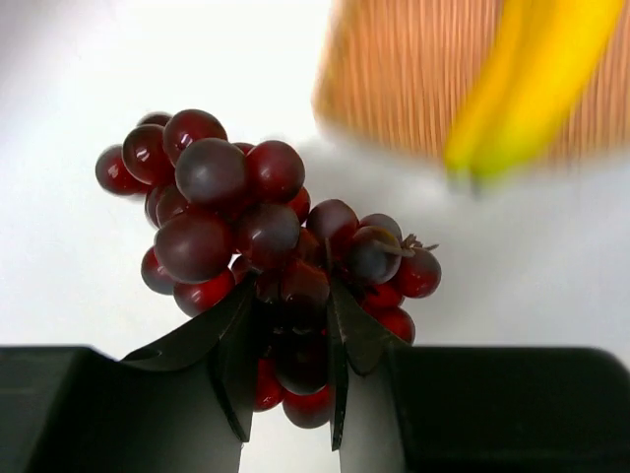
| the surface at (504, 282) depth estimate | 0.266 m |
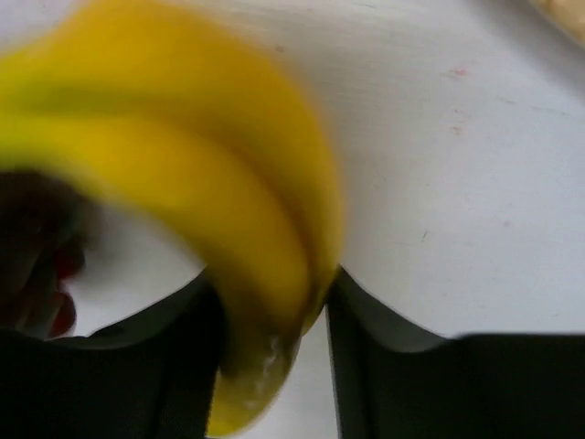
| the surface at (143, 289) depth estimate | 0.189 m |
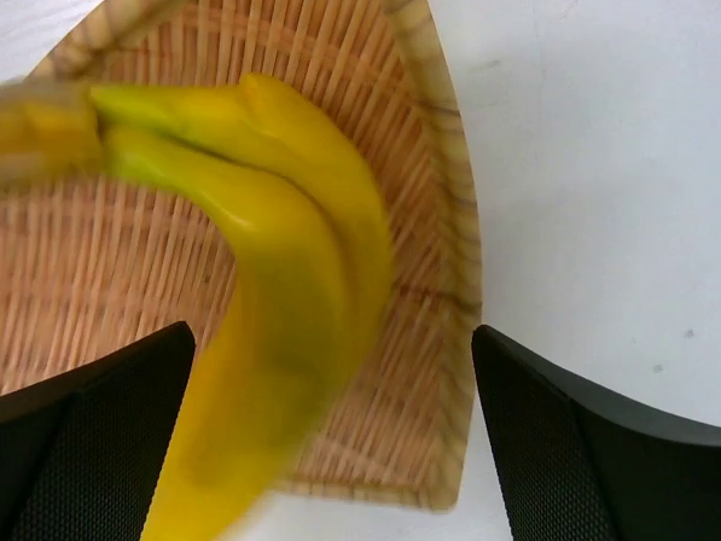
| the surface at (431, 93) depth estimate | 0.136 m |
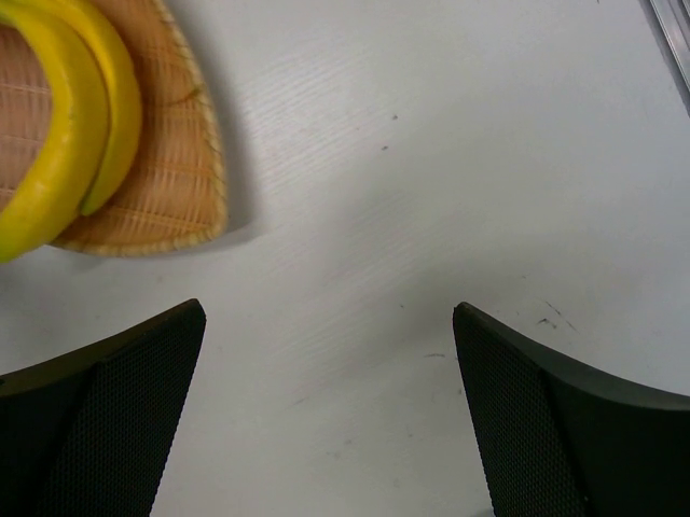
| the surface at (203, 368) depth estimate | 0.343 m |
